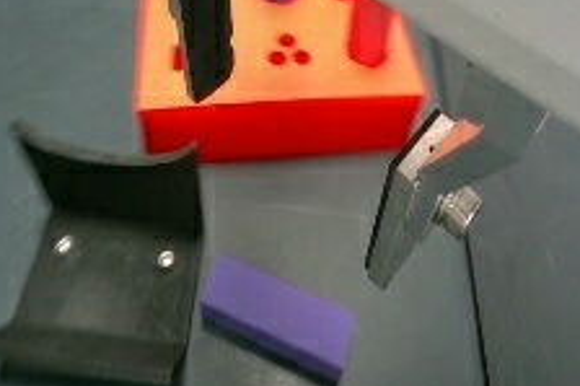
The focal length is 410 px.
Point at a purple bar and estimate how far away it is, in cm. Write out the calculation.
Location: (309, 330)
Endpoints: (208, 281), (345, 348)
Size in the image = √((345 − 208)² + (348 − 281)²) = 153 px
True size ≈ 9.7 cm
Distance from the camera = focal length × true size ÷ size in the image = 410 × 9.7 ÷ 153 = 26.0 cm
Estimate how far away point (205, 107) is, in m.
0.31
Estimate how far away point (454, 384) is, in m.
0.27
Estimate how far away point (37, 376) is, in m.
0.26
